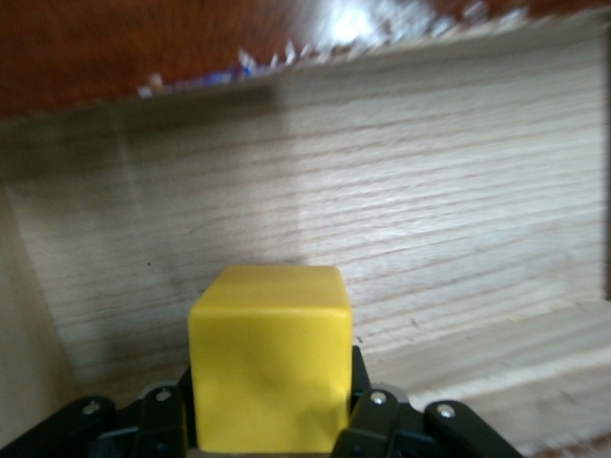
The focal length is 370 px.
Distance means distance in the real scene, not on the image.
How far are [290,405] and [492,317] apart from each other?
0.15m

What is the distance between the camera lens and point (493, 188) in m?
0.20

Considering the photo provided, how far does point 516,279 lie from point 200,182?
182mm

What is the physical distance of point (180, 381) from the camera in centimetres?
12.8

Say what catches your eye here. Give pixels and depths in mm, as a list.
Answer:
- drawer floor (430, 239): 200 mm
- yellow block (269, 354): 115 mm

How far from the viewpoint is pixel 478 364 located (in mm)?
203

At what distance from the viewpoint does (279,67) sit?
115 mm

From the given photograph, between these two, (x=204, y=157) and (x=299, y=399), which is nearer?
(x=299, y=399)

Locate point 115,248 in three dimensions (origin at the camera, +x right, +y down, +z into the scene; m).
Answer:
(-0.094, 0.009, 0.179)

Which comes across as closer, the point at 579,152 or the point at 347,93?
the point at 347,93

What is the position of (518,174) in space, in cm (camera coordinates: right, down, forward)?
(11.6, -3.1, 20.2)

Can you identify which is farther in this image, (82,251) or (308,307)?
(82,251)

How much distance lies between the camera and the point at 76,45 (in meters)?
0.10

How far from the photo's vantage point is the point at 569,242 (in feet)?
0.69

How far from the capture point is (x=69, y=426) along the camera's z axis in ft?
0.33

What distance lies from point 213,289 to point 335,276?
0.158 feet

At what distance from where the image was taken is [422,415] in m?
0.11

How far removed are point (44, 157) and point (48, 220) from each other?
0.096 ft
